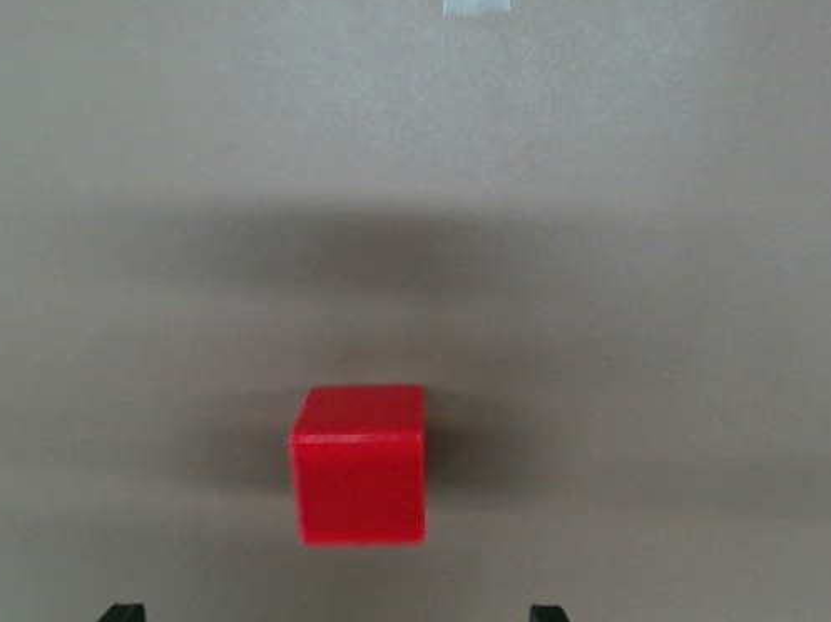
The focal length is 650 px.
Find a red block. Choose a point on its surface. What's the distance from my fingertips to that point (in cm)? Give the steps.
Where the fingertips would meet: at (339, 620), depth ≈ 16.4 cm
Red block: at (358, 435), depth ≈ 23.5 cm
Ahead = object depth - fingertip depth = 23.5 - 16.4 = 7.1 cm
Right of the fingertips ≈ 0.3 cm
Down from the fingertips ≈ -4.0 cm
Total distance = sqrt(ahead^2 + right^2 + down^2) = sqrt(7.1^2 + 0.3^2 + (-4.0)^2) = 8.2 cm
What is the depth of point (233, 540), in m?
0.308
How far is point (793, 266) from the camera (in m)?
0.255
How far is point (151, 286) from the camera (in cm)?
26.6
